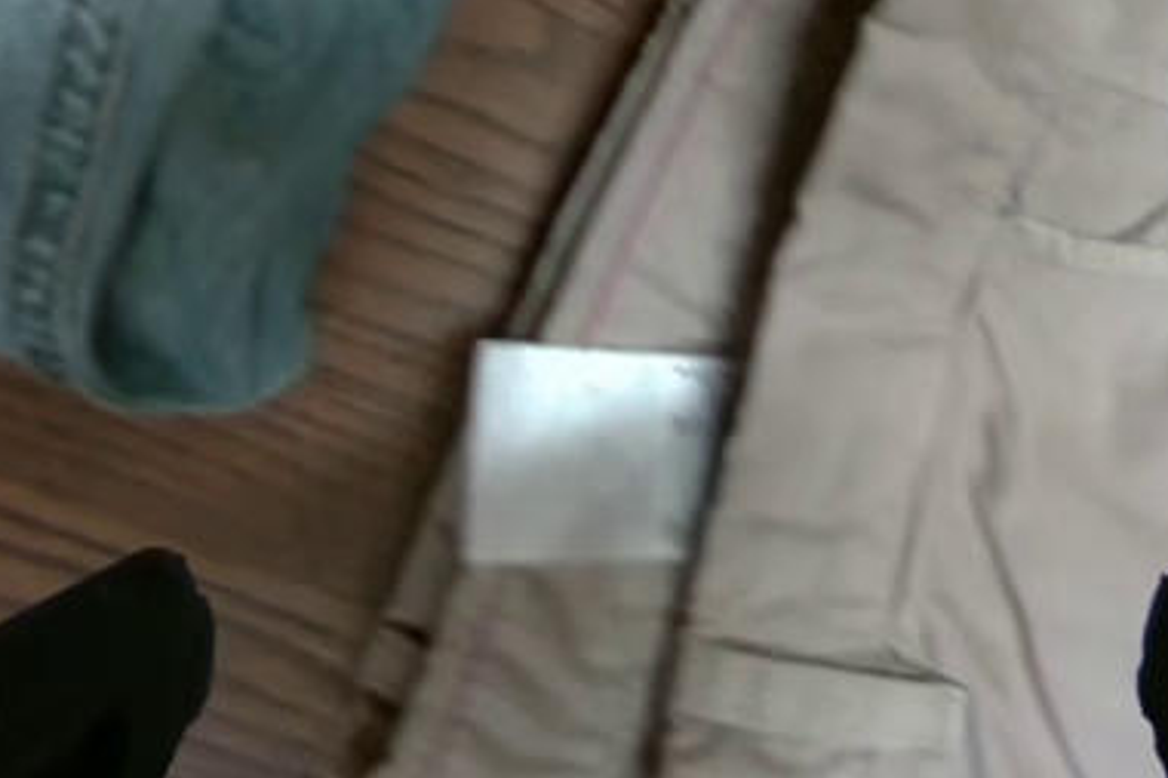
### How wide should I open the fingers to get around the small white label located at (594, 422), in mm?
49 millimeters

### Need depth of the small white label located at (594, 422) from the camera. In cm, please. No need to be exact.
20 centimeters

